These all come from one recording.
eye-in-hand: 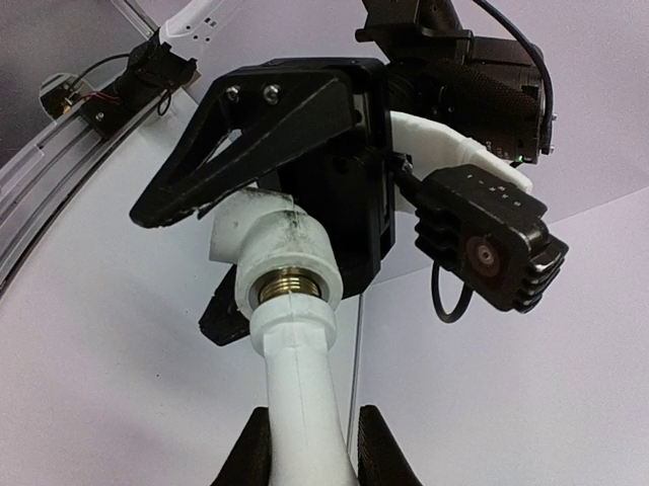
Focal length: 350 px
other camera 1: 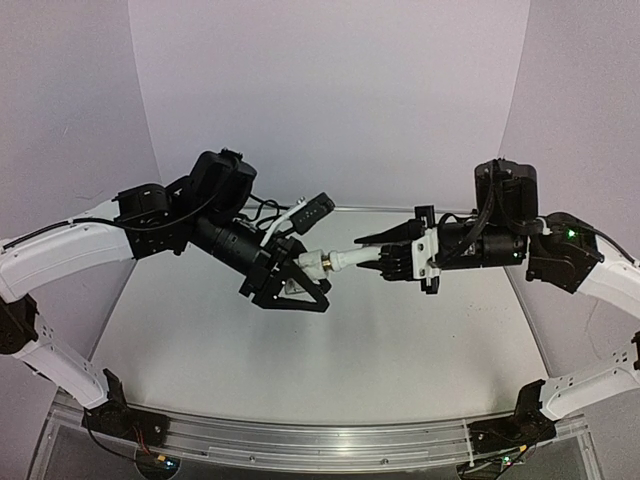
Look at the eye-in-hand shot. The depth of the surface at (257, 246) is 116 mm.
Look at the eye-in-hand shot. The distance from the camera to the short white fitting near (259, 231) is 122 mm.
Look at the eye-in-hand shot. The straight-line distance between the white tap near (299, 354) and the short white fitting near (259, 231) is 48 mm.
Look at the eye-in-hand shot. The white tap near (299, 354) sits 92 mm from the camera.
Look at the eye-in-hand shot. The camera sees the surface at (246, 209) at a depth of 133 mm.
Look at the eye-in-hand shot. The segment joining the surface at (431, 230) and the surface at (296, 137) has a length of 59 mm.
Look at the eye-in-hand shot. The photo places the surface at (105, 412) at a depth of 333 mm.
